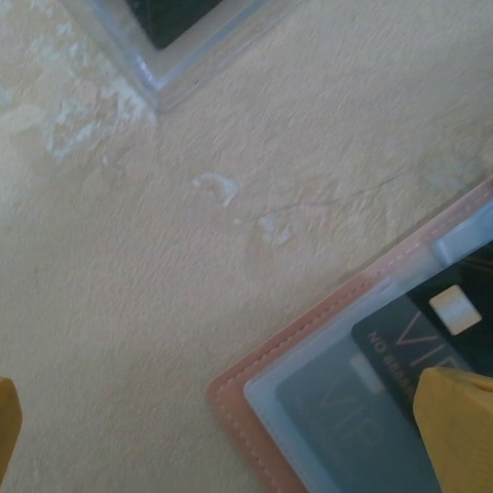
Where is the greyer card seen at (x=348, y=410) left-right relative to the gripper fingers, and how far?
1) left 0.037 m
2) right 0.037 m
2)
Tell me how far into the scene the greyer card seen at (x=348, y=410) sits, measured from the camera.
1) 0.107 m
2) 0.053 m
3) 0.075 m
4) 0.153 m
1)
